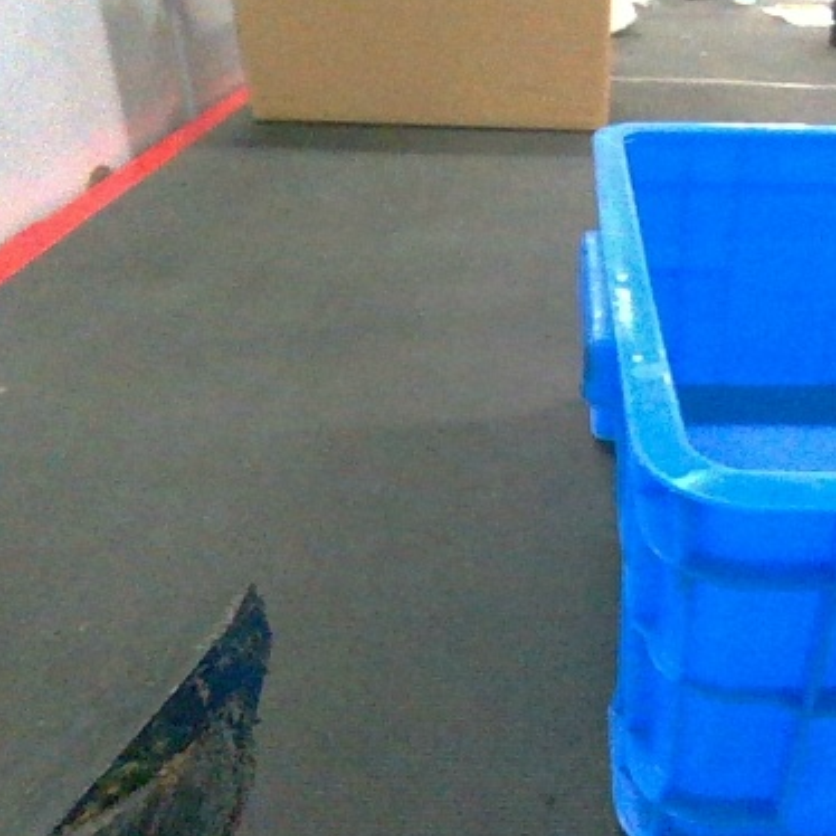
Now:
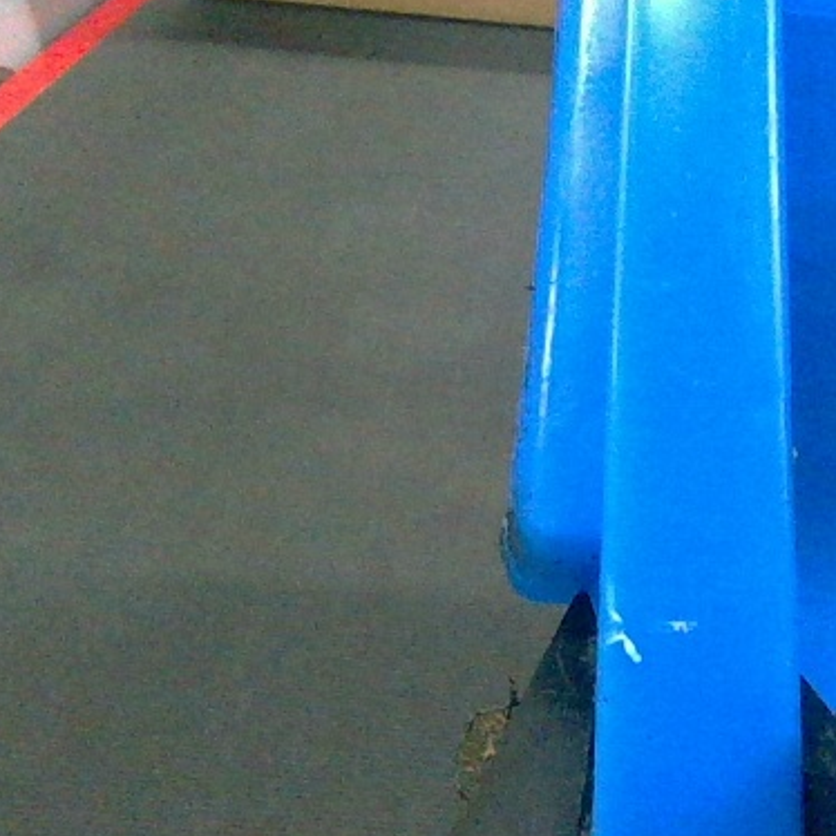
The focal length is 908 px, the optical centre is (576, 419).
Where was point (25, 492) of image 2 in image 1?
[192, 384]
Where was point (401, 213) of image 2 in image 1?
[445, 236]
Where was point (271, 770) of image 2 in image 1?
[417, 502]
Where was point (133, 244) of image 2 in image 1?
[236, 259]
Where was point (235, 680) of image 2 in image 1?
[379, 463]
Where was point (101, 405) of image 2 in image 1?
[237, 340]
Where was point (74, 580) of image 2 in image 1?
[244, 422]
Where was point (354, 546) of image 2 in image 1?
[451, 399]
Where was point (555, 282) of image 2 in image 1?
moved
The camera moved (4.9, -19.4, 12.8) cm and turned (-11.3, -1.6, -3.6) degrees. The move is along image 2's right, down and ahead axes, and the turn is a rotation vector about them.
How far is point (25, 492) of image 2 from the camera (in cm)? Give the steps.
In image 1: (192, 384)
Lens distortion: small
Without the rotation = (192, 384) rotated by (11.3, 1.6, 3.6) degrees = (219, 178)
Parallax in y = 178 - 492 = -314 px
Pixels from centre = 178 - 419 = -241 px
Depth = (focal length * move down - pixels from centre * move ahead) / parallax = (908 * (-19.4) - (-241) * 12.8) / (-314) = (-17615.2 - (-3084.8)) / (-314) = -14530.4 / (-314) = 46.3 cm
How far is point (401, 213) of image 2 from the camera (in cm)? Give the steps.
In image 1: (445, 236)
Lens distortion: small
Without the rotation = (445, 236) rotated by (11.3, 1.6, 3.6) degrees = (482, 33)
Parallax in y = 33 - 213 = -180 px
Pixels from centre = 33 - 419 = -386 px
Depth = (focal length * move down - pixels from centre * move ahead) / parallax = (908 * (-19.4) - (-386) * 12.8) / (-180) = (-17615.2 - (-4940.8)) / (-180) = -12674.4 / (-180) = 70.4 cm
